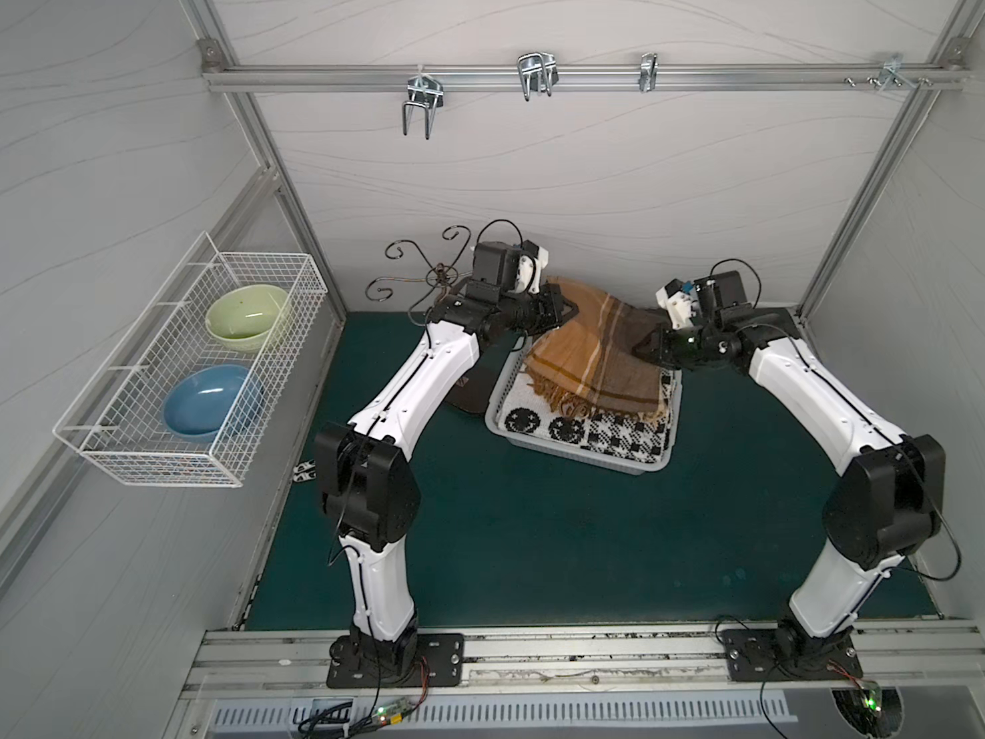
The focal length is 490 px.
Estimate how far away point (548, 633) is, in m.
0.78
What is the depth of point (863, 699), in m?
0.73
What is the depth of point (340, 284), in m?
1.19
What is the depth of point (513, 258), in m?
0.68
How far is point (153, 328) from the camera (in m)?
0.66
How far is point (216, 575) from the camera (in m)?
0.80
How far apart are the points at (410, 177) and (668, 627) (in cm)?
95.5
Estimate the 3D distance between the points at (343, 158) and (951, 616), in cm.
137.7
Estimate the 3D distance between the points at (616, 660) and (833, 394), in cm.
53.4
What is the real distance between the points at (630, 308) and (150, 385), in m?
0.73
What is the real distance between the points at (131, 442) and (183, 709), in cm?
42.5
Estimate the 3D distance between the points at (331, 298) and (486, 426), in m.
0.58
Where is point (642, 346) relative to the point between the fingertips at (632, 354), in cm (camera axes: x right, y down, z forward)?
1.3, -1.4, -2.6
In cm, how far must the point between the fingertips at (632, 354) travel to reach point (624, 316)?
7.9
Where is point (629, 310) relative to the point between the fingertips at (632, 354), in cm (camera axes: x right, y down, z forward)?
0.1, -8.0, 3.9
